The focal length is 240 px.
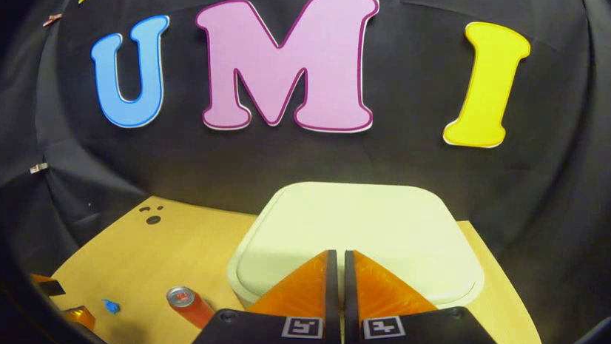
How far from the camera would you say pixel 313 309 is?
3.54 inches

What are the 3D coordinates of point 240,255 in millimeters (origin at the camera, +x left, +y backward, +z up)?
(56, -184, -79)

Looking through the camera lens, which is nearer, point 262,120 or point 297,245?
point 297,245

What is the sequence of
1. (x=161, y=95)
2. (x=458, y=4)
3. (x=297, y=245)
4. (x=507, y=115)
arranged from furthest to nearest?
1. (x=161, y=95)
2. (x=507, y=115)
3. (x=458, y=4)
4. (x=297, y=245)

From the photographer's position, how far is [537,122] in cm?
32.9

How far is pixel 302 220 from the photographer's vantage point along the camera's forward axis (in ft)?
0.775

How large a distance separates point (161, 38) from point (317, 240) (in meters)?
0.543

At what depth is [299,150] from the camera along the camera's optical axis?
0.484 meters

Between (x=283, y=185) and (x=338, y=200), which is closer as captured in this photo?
(x=338, y=200)

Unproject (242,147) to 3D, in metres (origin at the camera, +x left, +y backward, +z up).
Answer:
(0.137, -0.509, 0.058)

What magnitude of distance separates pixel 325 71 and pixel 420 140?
236mm

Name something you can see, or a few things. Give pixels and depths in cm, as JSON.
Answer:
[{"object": "bin lid", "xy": [356, 226], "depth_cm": 22.1}]

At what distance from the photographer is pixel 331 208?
254mm

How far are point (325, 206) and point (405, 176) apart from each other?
11.65 inches

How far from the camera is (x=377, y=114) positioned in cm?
40.7

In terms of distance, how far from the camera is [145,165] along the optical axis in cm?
63.3

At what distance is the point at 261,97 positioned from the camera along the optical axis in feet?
1.389

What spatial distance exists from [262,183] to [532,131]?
662 mm
